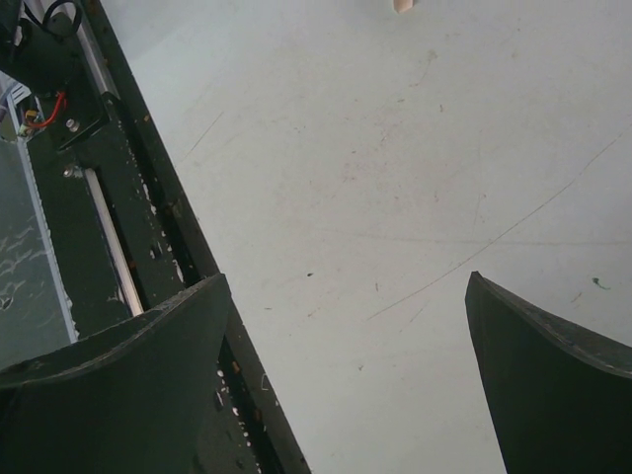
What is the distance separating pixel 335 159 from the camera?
15.05 inches

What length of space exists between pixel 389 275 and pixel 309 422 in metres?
0.13

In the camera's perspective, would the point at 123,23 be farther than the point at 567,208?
Yes

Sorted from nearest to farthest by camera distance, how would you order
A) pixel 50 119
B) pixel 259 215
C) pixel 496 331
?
1. pixel 496 331
2. pixel 259 215
3. pixel 50 119

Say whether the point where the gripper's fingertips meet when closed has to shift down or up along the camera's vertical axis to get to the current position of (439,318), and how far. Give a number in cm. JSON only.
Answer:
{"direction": "down", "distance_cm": 4.5}

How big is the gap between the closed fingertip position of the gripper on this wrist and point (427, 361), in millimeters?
191

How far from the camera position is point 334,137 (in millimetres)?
389

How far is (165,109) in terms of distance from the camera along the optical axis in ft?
1.54

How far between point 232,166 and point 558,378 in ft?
1.23

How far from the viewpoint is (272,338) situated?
0.36m

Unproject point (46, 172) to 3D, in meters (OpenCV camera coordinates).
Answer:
(-0.298, -0.072, 0.496)

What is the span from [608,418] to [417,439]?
0.858 ft

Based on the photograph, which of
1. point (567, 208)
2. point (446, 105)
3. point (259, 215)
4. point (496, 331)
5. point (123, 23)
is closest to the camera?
point (496, 331)

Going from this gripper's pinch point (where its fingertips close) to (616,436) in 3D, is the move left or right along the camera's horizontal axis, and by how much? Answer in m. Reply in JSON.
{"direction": "right", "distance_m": 0.036}

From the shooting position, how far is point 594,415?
0.223ft

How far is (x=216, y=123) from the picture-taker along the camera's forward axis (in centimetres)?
44.0

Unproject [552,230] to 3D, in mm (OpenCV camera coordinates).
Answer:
(177, -5, 304)

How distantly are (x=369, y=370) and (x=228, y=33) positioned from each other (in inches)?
15.00

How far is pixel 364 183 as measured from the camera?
0.37m

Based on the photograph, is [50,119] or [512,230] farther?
[50,119]

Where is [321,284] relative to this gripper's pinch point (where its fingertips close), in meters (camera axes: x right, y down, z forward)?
(-0.005, 0.023, 0.205)

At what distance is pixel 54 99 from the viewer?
20.13 inches

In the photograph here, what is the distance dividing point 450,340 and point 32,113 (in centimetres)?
53.4

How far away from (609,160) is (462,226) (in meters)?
0.12

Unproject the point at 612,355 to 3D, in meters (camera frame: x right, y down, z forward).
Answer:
(0.057, 0.023, 0.076)

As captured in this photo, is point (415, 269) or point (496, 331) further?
point (415, 269)

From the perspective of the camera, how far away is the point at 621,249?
0.28 meters
